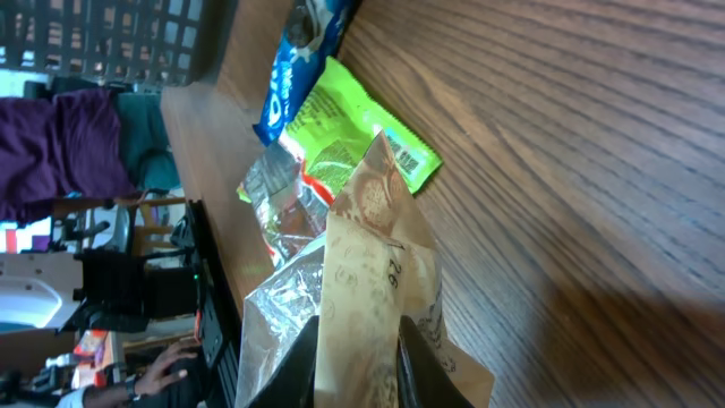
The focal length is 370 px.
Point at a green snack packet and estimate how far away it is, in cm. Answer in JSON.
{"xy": [341, 119], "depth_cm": 27.5}
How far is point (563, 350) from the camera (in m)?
0.171
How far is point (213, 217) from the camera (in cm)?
55.2
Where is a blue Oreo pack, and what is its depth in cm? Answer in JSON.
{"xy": [286, 101], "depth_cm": 32.3}
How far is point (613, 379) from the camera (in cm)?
15.5
